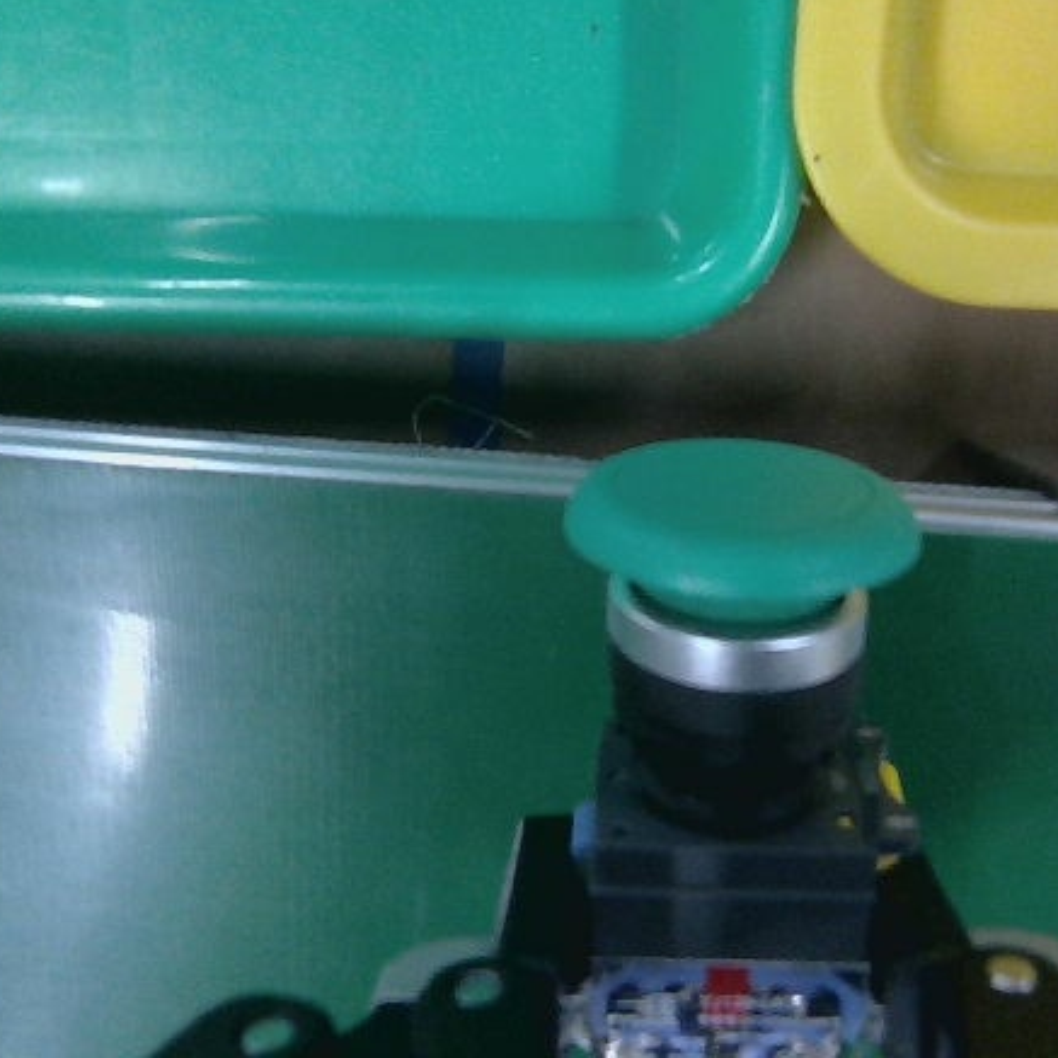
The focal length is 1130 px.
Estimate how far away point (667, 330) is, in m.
0.199
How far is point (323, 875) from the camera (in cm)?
17.2
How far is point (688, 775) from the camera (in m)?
0.125
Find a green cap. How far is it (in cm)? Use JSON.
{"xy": [737, 531], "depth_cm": 12.2}
